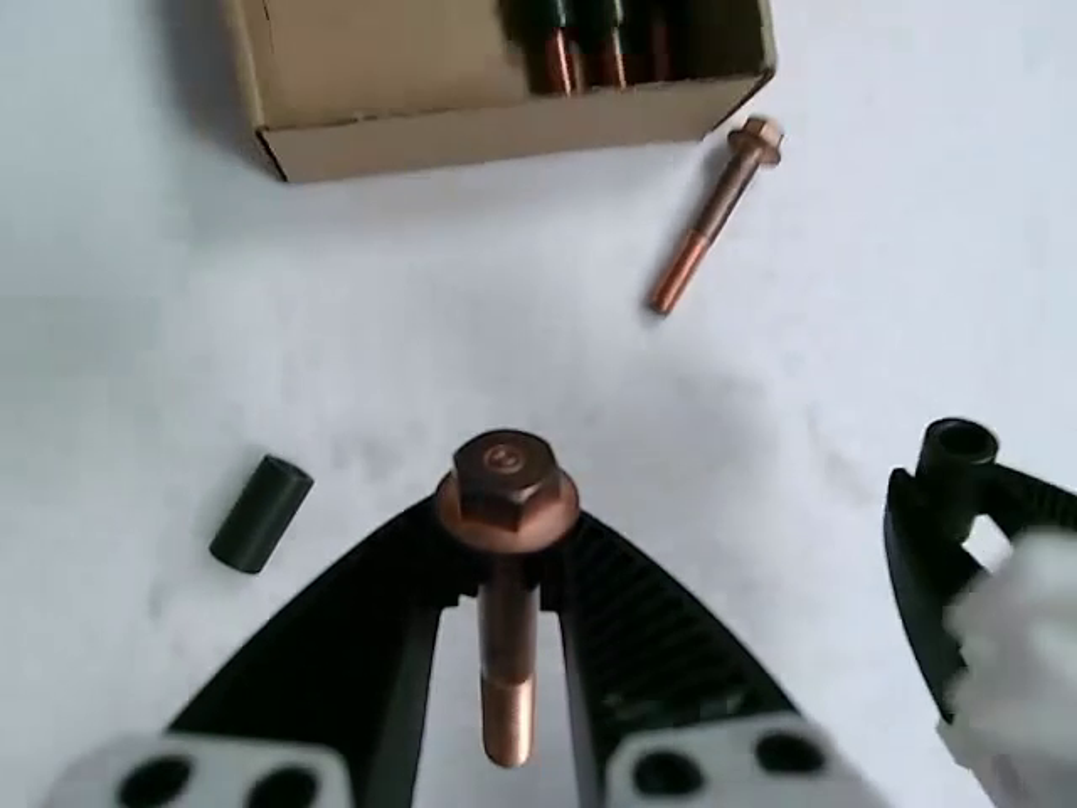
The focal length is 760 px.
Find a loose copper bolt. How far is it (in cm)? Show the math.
Position in the image: (716, 217)
Edges: (671, 311), (769, 117)
Apparent size = √((769 − 671)² + (311 − 117)²) = 217 px
True size ≈ 7.2 cm
Depth = focal length × true size / apparent size = 760 × 7.2 / 217 = 25.2 cm
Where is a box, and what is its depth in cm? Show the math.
Position in the image: (507, 118)
Edges: (243, 90), (756, 90)
Apparent size = 756 − 243 = 513 px
True size ≈ 14.8 cm
Depth = focal length × true size / apparent size = 760 × 14.8 / 513 = 21.9 cm
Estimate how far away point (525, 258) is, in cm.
26.5
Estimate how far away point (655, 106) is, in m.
0.231
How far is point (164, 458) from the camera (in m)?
0.247
